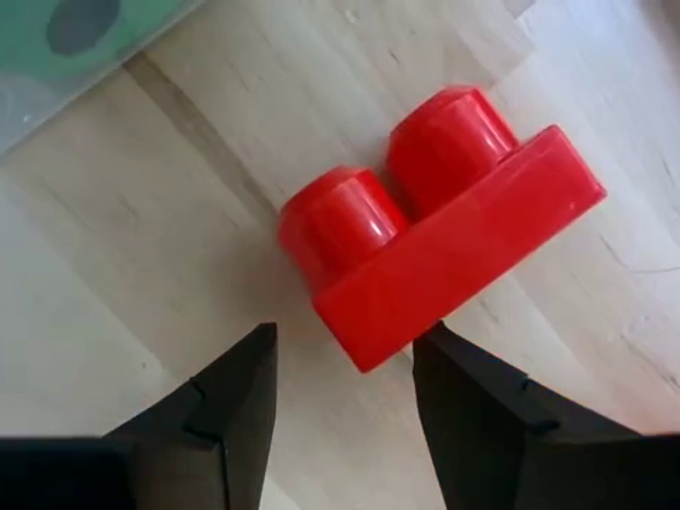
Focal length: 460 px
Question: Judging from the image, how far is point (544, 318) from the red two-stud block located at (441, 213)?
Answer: 6.2 centimetres.

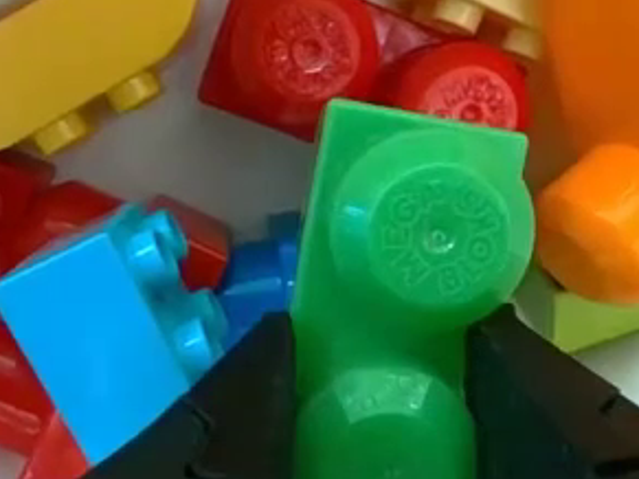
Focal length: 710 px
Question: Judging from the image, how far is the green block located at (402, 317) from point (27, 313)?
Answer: 5.5 centimetres.

